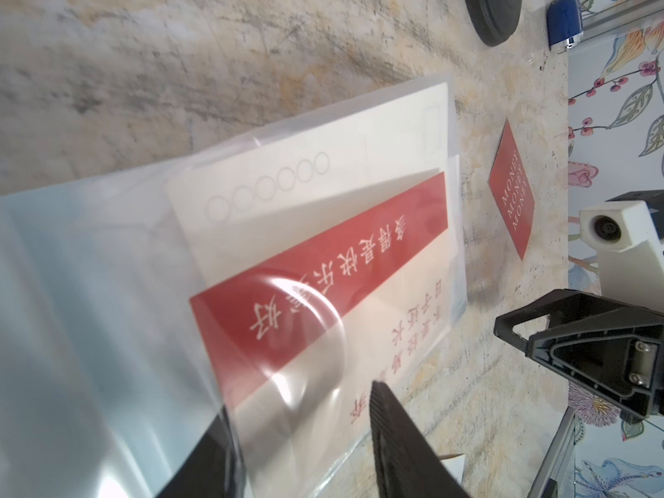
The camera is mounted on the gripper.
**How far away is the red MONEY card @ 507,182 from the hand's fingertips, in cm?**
Distance from the claw tips to the red MONEY card @ 507,182 is estimated at 33.8 cm.

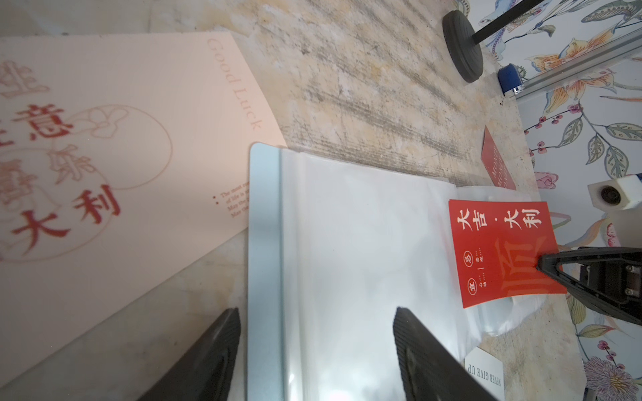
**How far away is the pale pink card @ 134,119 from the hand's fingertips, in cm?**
Distance from the claw tips to the pale pink card @ 134,119 is estimated at 10.9 cm.

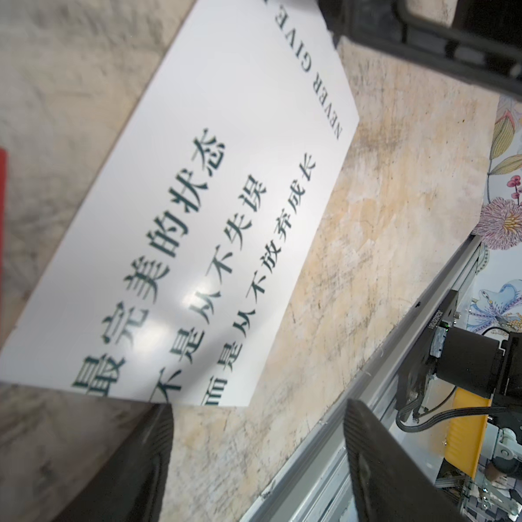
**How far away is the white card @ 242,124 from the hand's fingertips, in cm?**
Distance from the claw tips to the white card @ 242,124 is estimated at 9.1 cm.

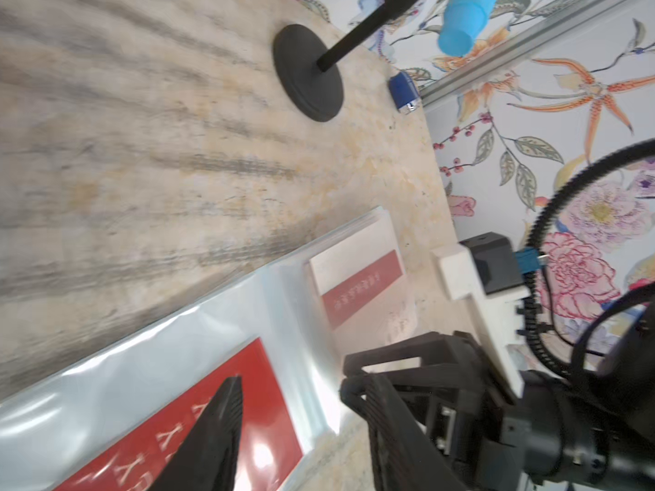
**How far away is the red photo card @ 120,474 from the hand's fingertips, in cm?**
Distance from the claw tips to the red photo card @ 120,474 is estimated at 14.5 cm.

